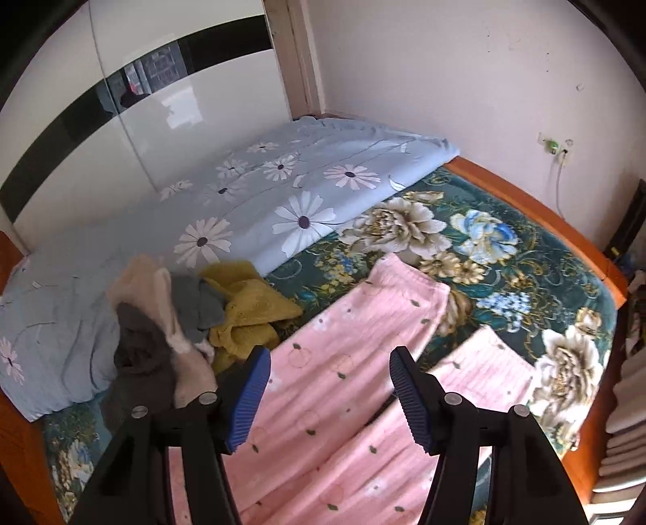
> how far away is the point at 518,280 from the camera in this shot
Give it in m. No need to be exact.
It's 0.45m away.
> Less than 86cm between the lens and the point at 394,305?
Yes.
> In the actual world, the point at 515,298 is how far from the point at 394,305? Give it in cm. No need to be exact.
I get 28cm.
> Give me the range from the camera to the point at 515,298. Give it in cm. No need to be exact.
43cm, roughly.
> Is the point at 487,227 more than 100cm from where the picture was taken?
No.
